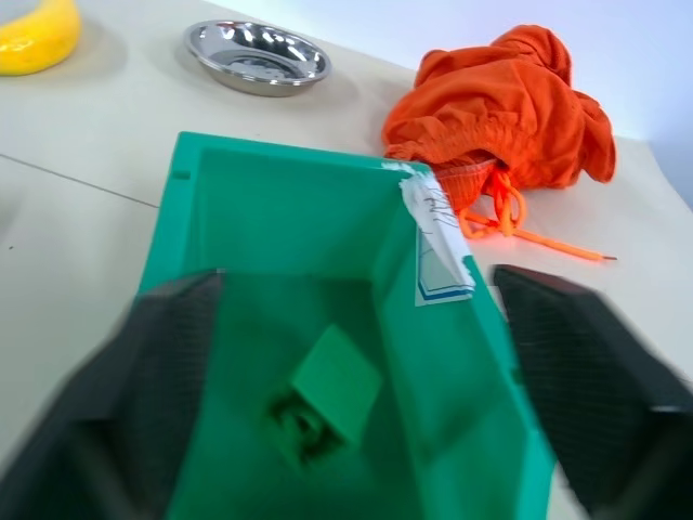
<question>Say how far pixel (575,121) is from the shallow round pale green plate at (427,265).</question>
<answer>Not found.</answer>
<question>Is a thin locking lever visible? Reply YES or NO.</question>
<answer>NO.</answer>
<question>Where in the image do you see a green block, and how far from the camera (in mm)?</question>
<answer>(330,400), 171 millimetres</answer>
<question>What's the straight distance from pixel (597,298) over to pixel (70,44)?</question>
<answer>453 millimetres.</answer>
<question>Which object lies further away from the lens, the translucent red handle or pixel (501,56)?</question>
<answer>Translucent red handle not found.</answer>
